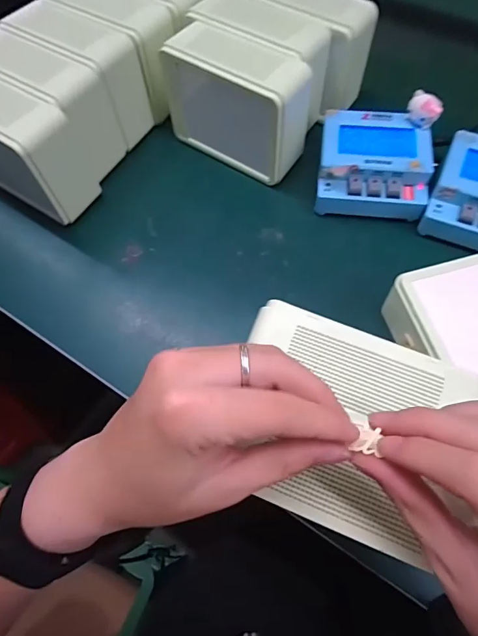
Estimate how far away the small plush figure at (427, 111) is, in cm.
37.7
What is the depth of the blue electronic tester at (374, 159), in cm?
39.5
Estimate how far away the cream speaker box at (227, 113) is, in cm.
40.0
